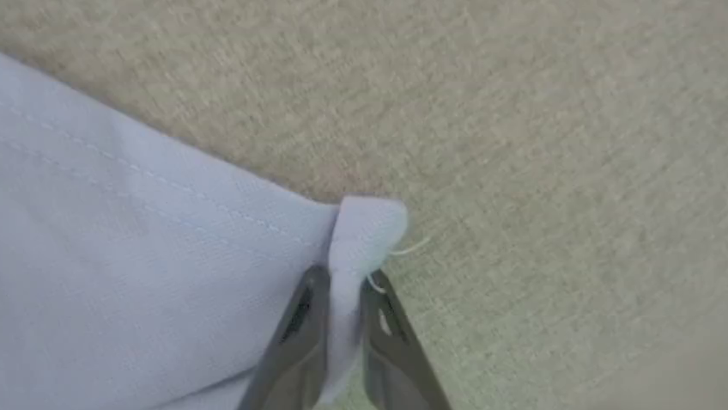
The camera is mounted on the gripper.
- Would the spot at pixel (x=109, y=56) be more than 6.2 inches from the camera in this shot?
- No.
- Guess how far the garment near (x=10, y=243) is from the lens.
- 3.7 inches.
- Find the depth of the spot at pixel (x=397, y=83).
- 4.4 inches.
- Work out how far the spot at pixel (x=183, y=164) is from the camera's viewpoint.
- 3.9 inches.
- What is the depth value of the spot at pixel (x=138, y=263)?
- 3.8 inches.
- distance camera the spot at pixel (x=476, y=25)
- 4.6 inches.
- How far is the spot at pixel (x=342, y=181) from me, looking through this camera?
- 4.3 inches.
